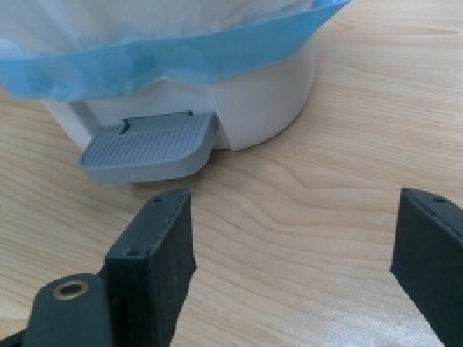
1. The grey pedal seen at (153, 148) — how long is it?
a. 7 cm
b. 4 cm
a
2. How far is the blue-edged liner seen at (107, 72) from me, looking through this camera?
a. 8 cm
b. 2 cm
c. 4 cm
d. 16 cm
d
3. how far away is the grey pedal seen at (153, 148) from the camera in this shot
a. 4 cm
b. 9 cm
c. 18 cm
c
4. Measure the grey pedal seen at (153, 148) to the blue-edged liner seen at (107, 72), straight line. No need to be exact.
4 cm
